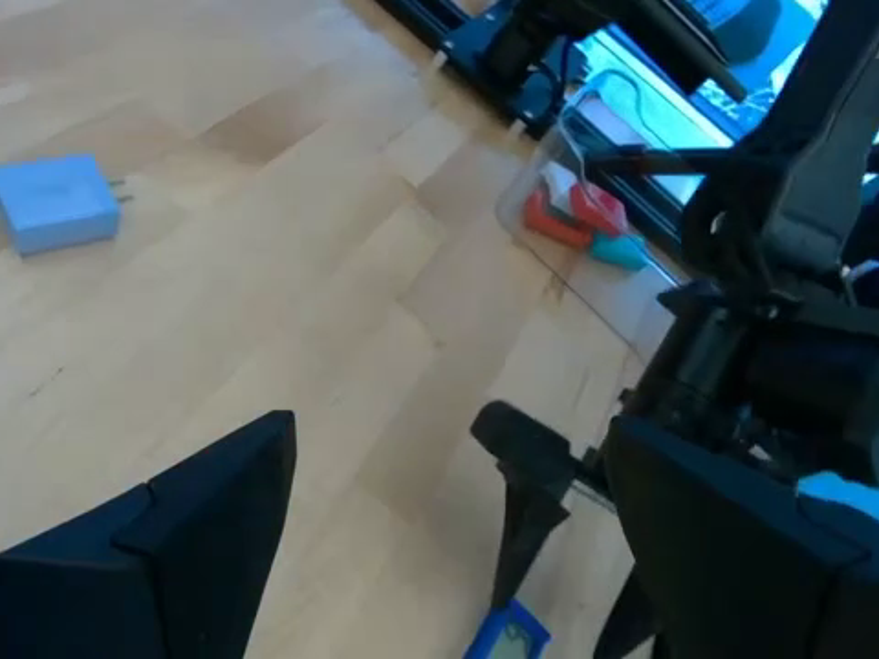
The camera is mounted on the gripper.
forward gap from the gripper tips along the approach axis to the light blue rectangular block at pixel x=55, y=202 = 23.5 cm
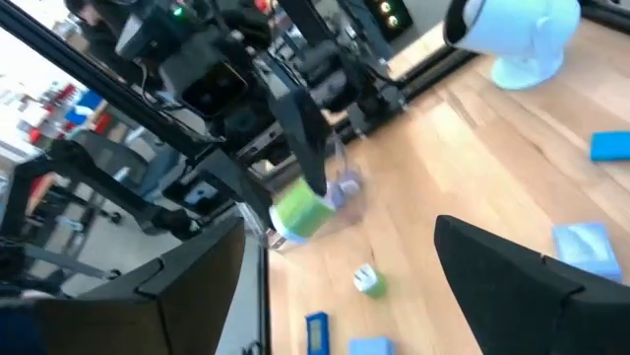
forward gap from the gripper tips along the approach axis to the light blue rectangular block at pixel x=581, y=238 = 20.0 cm
